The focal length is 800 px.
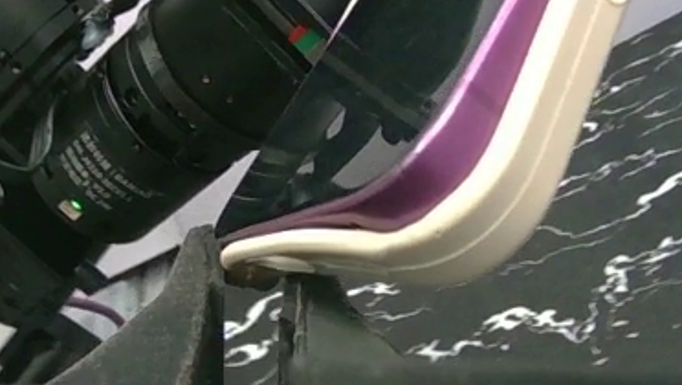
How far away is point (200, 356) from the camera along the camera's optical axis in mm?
88

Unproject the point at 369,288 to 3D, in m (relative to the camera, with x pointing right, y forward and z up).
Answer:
(0.019, 0.566, -0.067)

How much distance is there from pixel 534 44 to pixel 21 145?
0.215m

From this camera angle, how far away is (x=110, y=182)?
25.1cm

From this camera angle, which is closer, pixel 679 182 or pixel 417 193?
pixel 417 193

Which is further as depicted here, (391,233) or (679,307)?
(679,307)

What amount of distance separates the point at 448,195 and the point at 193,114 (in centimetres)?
14.8

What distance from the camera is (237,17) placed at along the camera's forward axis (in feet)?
0.647

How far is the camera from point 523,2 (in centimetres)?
10.2

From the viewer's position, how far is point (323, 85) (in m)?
0.190

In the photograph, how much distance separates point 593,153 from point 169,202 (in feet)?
1.319

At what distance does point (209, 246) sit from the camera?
0.438ft

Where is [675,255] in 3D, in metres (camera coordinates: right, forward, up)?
(0.193, 0.468, -0.036)

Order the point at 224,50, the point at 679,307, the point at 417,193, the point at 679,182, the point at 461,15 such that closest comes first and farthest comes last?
1. the point at 417,193
2. the point at 461,15
3. the point at 224,50
4. the point at 679,307
5. the point at 679,182

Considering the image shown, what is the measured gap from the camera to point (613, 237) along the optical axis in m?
0.501

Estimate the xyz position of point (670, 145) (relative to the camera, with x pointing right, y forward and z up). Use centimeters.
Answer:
(22.5, 55.1, 3.2)

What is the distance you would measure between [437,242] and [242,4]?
0.119m

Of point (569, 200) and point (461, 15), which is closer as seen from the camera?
point (461, 15)

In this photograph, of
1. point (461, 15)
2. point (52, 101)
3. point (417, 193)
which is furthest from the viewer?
point (52, 101)

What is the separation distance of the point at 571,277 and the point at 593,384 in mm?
474

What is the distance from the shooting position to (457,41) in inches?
6.99

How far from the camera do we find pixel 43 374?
0.400m

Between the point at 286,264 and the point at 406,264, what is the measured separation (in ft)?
0.088
